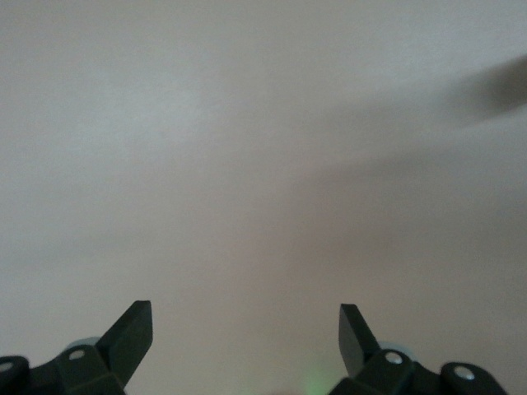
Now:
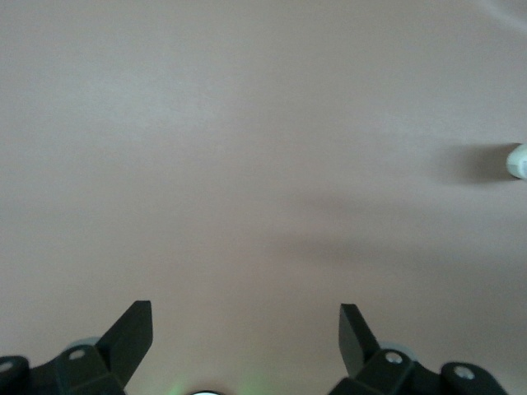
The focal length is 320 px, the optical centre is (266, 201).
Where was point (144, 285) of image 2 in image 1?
[181, 324]
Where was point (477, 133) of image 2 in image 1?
[493, 51]
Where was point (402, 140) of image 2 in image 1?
[401, 92]
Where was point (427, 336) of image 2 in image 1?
[493, 293]
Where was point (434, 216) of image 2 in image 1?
[464, 164]
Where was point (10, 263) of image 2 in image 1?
[55, 337]
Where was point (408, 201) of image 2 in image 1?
[429, 158]
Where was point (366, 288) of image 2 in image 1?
[407, 264]
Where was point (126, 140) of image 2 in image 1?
[109, 193]
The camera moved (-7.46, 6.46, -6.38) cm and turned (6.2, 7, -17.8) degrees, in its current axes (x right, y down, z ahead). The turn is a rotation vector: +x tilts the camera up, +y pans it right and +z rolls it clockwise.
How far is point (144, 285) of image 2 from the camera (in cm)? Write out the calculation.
Same point in image 1: (181, 324)
Lens distortion: small
Corrected for the turn = (181, 324) rotated by (-6.2, -7, 17.8) degrees = (90, 330)
Parallax in x = 90 − 144 = -54 px
Pixels from centre = 90 − 266 = -176 px
Depth = (focal length × move right − pixels from centre × move ahead) ÷ parallax = (320 × (-7.46) − (-176) × (-6.38)) ÷ (-54) = (-2387.2 − 1122.88) ÷ (-54) = -3510.08 ÷ (-54) = 65.0 cm
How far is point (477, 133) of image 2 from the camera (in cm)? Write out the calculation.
Same point in image 1: (493, 51)
Lens distortion: small
Corrected for the turn = (493, 51) rotated by (-6.2, -7, 17.8) degrees = (459, 162)
Parallax in y = 162 − 133 = 29 px
Pixels from centre = 162 − 201 = -39 px
Depth = (focal length × move down − pixels from centre × move ahead) ÷ parallax = (320 × 6.46 − (-39) × (-6.38)) ÷ 29 = (2067.2 − 248.82) ÷ 29 = 1818.38 ÷ 29 = 62.7 cm
